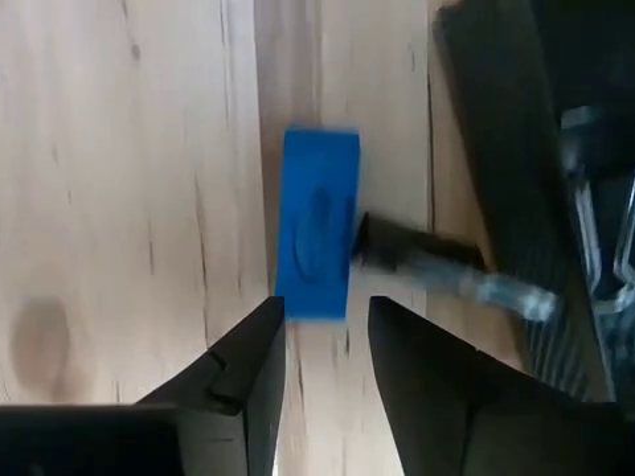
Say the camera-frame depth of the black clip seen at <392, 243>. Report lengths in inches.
roughly 4.5in
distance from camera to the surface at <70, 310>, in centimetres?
roughly 11.4cm
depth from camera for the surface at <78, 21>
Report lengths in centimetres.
roughly 10.2cm
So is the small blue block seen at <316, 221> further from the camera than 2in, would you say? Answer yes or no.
yes
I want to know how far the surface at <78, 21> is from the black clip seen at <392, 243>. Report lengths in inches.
roughly 3.8in
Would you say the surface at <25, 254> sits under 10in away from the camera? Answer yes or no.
yes
